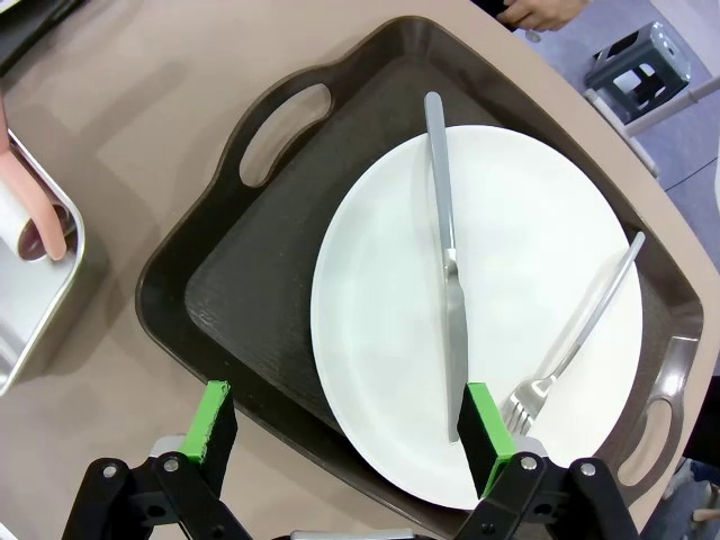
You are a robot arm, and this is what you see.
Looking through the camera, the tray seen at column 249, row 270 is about 24 centimeters away.
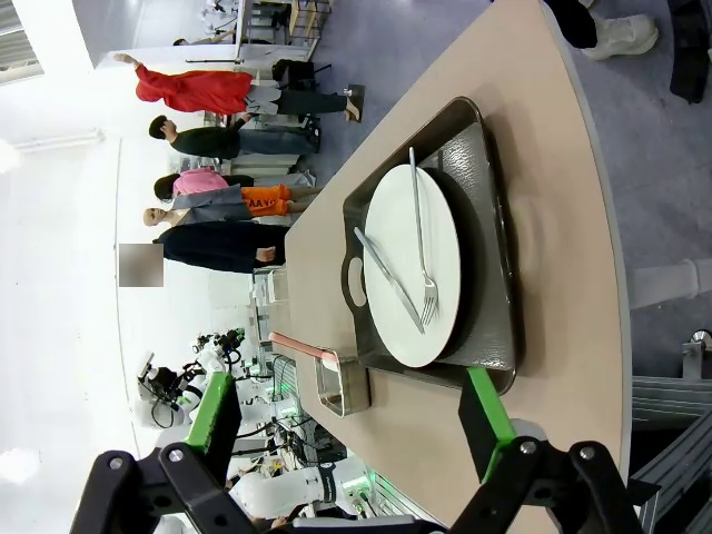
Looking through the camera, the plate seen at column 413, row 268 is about 51 centimeters away.
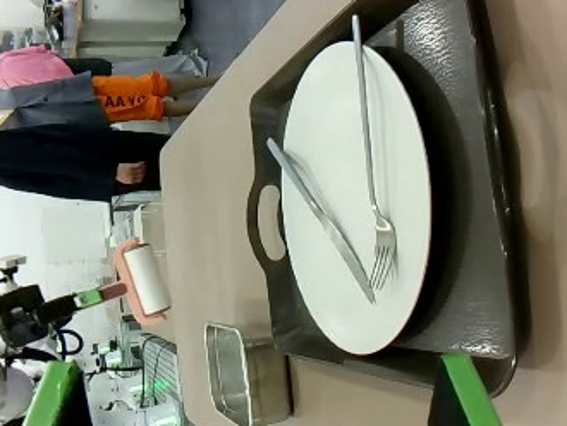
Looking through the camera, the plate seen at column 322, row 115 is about 55 centimeters away.
